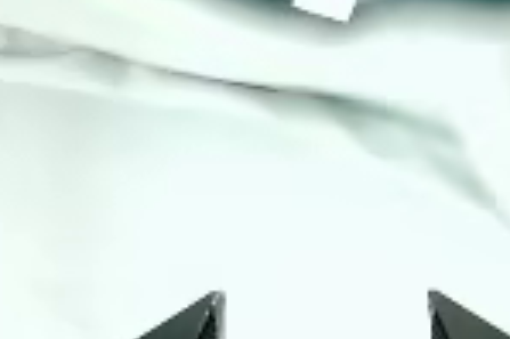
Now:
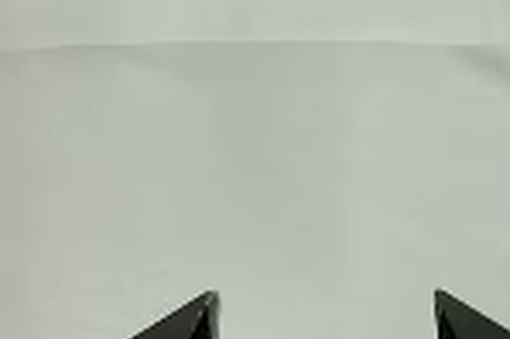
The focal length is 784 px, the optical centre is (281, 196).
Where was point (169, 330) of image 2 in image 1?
on the gripper
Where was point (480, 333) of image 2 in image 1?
on the gripper
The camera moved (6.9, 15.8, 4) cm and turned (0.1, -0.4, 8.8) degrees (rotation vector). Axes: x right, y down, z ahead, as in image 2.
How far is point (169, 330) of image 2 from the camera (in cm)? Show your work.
In image 1: it moves with the camera, so can't triangulate
Depth ≈ 14.4 cm
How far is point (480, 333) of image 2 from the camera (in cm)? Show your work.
In image 1: it moves with the camera, so can't triangulate
Depth ≈ 14.0 cm
